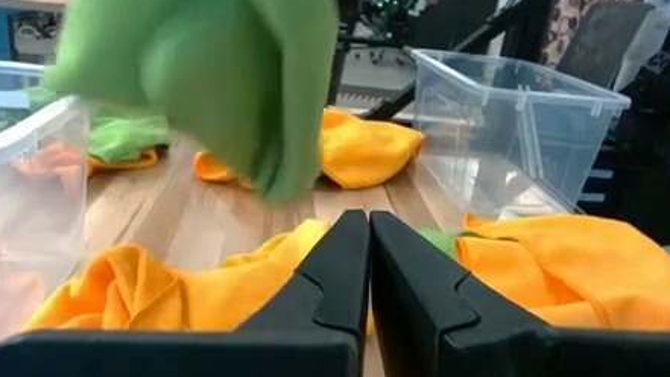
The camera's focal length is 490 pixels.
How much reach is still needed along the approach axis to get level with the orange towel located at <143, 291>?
161 mm.

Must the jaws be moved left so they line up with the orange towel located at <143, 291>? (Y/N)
Y.

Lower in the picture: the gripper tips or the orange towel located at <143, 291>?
The orange towel located at <143, 291>.

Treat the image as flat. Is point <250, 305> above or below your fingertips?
Below.

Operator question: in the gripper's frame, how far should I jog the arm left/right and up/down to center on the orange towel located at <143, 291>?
Left 125 mm, down 131 mm.

